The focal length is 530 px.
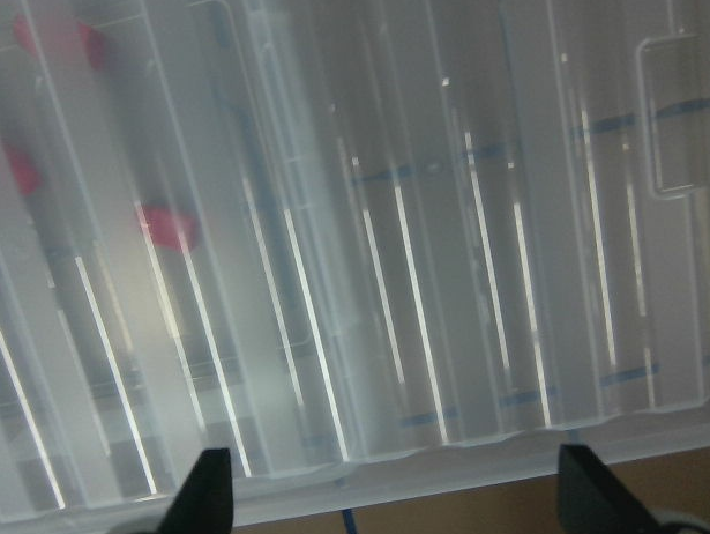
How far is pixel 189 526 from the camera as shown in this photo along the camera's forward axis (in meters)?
0.111

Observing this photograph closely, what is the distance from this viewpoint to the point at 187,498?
0.386 ft

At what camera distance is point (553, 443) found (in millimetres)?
319

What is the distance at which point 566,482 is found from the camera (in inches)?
5.53

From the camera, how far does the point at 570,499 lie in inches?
5.44
